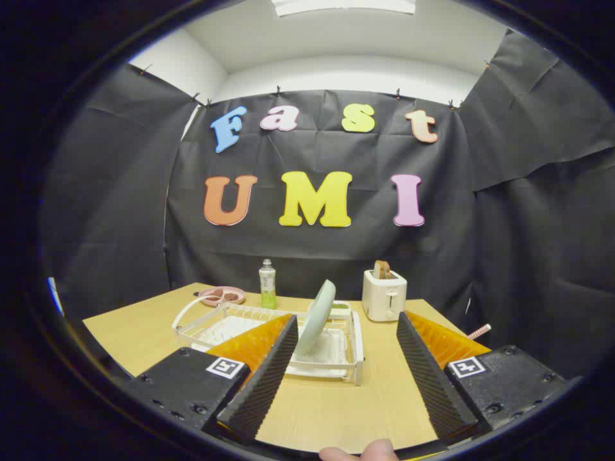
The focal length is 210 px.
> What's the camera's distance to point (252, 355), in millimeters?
84 mm from the camera.
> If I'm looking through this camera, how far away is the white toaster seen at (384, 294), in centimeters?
Somewhere near 59 cm.
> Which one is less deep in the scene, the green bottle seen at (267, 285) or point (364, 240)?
The closer one is the green bottle seen at (267, 285).
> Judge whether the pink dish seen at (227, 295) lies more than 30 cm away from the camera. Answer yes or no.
yes
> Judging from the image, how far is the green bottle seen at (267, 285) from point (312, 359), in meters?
approx 0.41 m
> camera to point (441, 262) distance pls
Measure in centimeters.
It's about 91 cm away.
